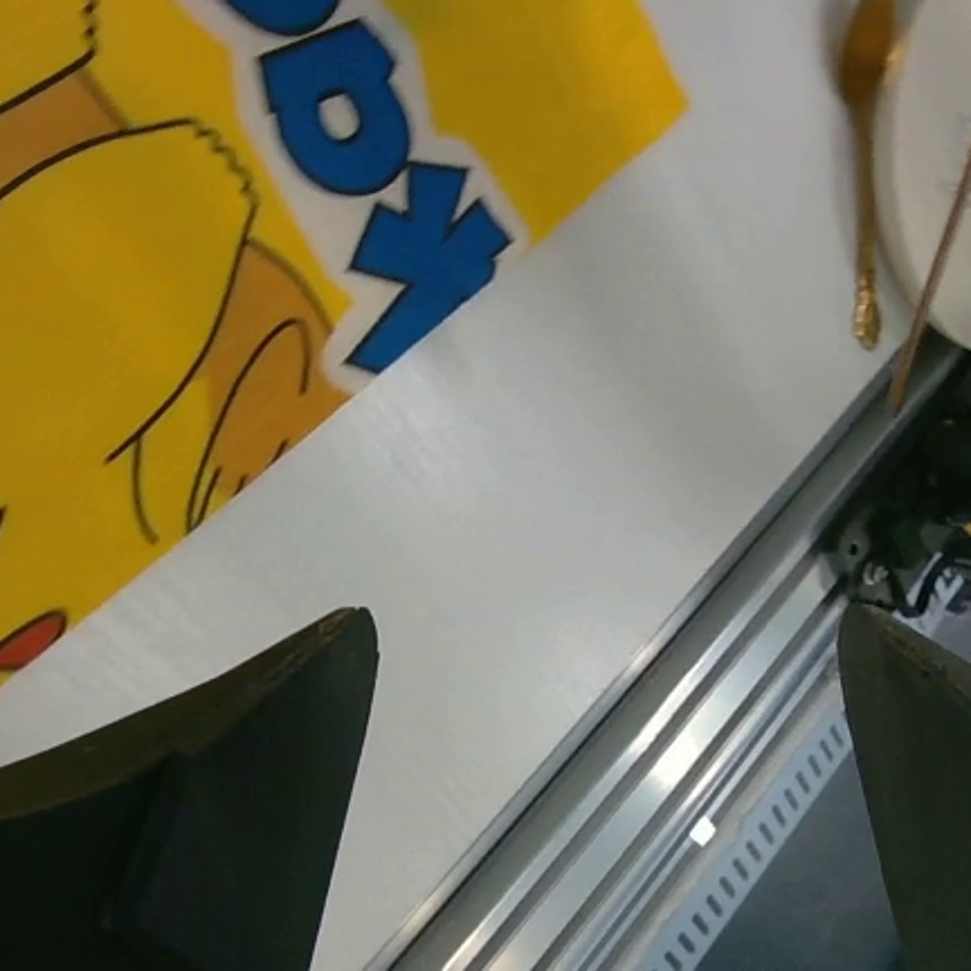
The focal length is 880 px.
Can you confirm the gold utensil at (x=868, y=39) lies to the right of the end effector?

Yes

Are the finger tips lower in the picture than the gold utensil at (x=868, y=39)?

Yes.

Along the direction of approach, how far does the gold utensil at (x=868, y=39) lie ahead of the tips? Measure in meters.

0.327 meters or so.

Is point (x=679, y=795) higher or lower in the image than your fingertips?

Point (x=679, y=795) is lower in the image.

